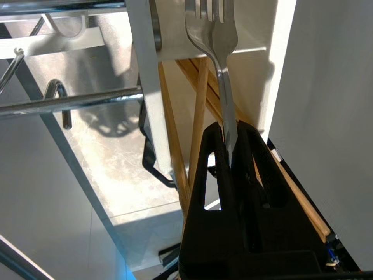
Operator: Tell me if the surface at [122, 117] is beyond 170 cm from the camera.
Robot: Nope
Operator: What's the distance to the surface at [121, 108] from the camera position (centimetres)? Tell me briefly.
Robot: From the viewpoint of this photo, the surface at [121, 108] is 85.8 cm away.
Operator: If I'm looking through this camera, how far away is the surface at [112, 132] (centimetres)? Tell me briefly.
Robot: The distance from the camera to the surface at [112, 132] is 90.7 cm.
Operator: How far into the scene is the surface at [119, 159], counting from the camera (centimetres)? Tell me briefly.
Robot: Measured from the camera, the surface at [119, 159] is 98.5 cm away.
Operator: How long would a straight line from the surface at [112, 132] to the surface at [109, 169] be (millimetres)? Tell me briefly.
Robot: A string stretched from the surface at [112, 132] to the surface at [109, 169] would measure 179 mm.
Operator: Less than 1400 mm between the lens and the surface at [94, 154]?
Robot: Yep
